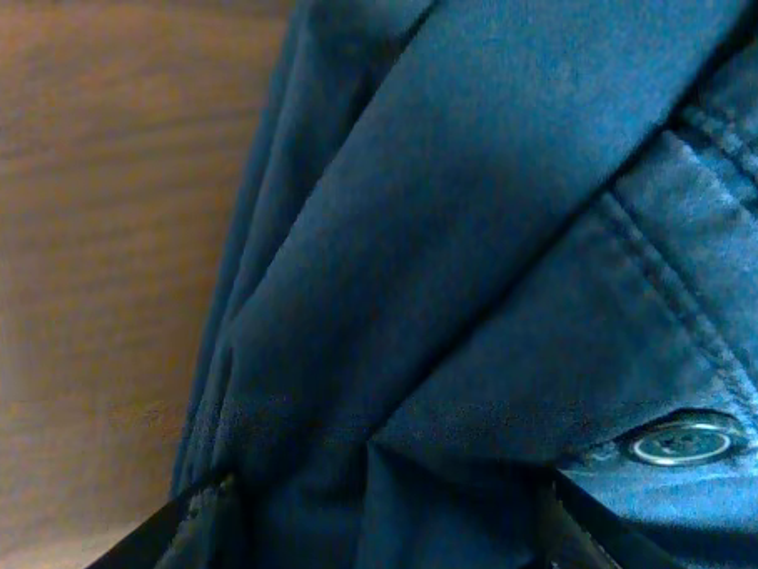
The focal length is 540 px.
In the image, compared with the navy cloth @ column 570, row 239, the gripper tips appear lower.
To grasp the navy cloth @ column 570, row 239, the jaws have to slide right.
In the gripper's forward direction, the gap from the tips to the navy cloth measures 1.7 cm.
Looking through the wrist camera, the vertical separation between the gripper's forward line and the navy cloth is 4.1 cm up.
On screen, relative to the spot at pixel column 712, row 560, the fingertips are higher.
